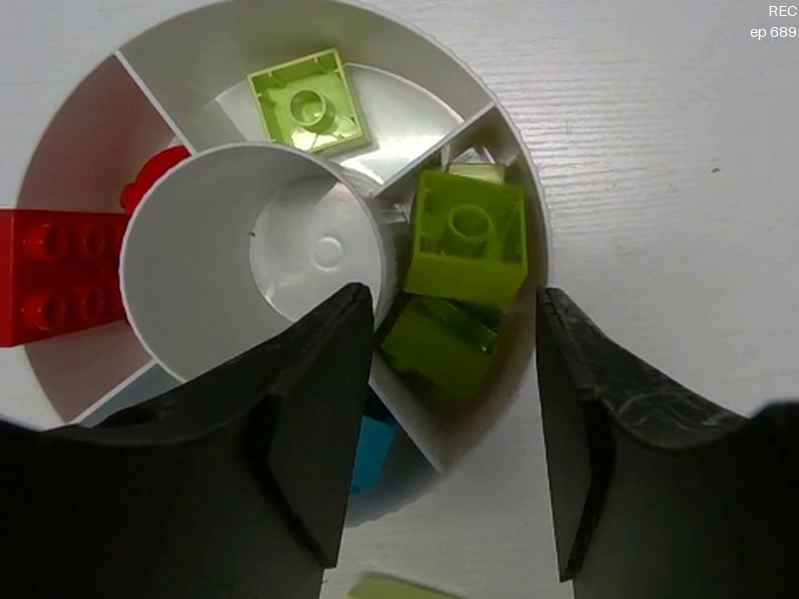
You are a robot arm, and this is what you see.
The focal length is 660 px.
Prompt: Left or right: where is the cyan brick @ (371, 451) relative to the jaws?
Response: Left.

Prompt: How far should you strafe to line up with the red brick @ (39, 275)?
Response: Left by 98 mm.

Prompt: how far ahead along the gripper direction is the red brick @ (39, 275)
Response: 6 mm.

